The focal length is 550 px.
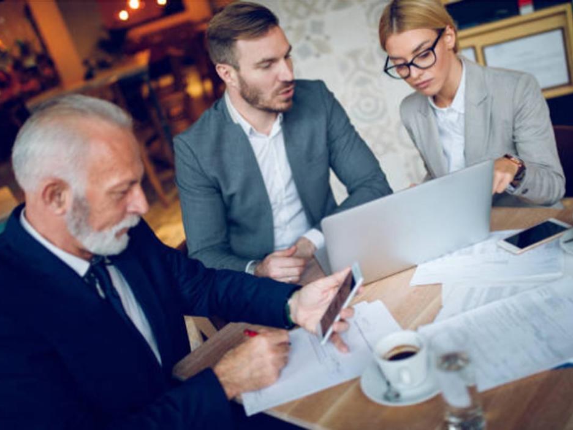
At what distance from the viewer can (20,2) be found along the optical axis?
9948 mm

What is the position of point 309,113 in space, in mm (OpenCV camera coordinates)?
(86, -372, 2029)

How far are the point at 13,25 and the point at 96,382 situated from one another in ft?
34.6

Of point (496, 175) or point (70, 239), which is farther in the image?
point (496, 175)

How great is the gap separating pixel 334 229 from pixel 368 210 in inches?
3.4

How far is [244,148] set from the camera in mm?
1926

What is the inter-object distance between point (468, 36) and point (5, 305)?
3617 millimetres

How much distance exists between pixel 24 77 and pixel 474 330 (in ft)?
34.2

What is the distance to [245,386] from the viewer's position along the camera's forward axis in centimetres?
108

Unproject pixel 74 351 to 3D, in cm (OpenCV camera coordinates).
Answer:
(-43, 27, 112)

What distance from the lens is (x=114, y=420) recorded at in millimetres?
1098

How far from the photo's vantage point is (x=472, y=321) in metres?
1.07

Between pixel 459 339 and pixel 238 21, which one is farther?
pixel 238 21

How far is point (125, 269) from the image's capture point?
1.33 metres

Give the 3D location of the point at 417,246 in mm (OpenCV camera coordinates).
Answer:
(310, 74, 1310)

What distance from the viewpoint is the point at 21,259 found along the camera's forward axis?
45.6 inches

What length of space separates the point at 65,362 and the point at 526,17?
3727 mm

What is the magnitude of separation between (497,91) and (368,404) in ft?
3.95

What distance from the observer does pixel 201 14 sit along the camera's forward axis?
10.7 metres

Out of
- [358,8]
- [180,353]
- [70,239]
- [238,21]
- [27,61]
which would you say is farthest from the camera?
[27,61]

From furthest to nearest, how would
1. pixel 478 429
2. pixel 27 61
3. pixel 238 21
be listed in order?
pixel 27 61, pixel 238 21, pixel 478 429

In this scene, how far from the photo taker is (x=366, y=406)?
3.09 feet
